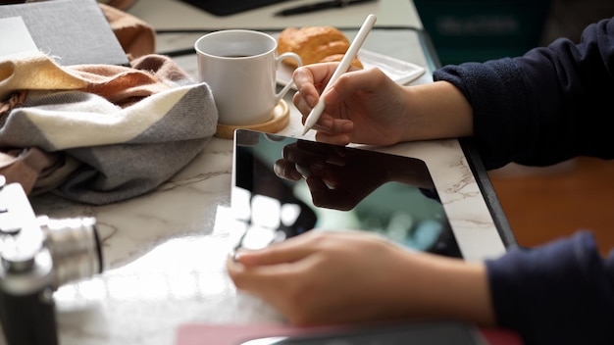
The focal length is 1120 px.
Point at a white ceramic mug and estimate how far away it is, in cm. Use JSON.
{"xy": [241, 74], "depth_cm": 118.3}
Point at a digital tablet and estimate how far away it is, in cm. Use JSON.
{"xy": [332, 194], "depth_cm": 107.0}
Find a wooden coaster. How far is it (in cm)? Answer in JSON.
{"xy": [263, 126], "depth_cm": 121.4}
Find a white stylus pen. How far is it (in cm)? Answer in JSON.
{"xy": [340, 70], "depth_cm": 117.9}
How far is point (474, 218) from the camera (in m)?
1.066
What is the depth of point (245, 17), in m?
1.557
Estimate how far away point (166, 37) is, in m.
1.482
